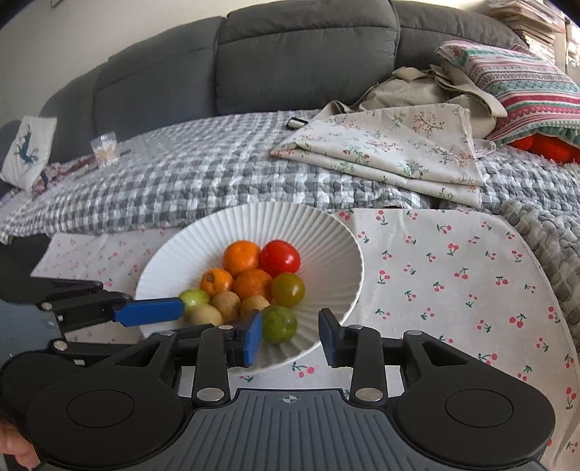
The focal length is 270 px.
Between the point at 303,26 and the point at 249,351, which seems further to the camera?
the point at 303,26

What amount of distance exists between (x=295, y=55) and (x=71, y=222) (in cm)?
73.2

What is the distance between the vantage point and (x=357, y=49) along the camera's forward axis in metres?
0.606

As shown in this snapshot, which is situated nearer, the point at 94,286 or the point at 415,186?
the point at 94,286

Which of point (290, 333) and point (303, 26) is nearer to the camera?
point (290, 333)

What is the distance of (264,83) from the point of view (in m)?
0.701

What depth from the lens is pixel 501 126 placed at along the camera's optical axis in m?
0.348

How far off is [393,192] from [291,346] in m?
0.233

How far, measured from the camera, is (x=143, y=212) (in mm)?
386

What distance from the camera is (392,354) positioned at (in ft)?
0.277

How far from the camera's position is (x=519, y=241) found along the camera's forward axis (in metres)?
0.226

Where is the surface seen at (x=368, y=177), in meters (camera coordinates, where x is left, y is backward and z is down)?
(-0.104, -0.346, -0.098)

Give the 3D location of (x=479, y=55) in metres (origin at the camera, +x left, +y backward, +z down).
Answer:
(-0.405, -0.357, -0.419)

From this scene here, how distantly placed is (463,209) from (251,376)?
315 millimetres

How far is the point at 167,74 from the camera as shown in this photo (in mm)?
744

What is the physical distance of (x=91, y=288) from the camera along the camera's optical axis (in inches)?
5.90

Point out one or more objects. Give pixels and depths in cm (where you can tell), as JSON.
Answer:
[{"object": "dark grey sofa", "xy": [290, 54], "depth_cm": 65.2}, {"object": "striped cushion", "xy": [518, 79]}, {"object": "green lime-like fruit", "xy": [279, 324], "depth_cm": 18.8}, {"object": "folded floral cloth", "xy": [391, 145], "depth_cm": 39.7}, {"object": "beige bag", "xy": [409, 90], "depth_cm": 47.1}, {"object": "grey checked quilt", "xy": [203, 184], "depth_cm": 38.2}]

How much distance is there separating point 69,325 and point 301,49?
0.841 meters
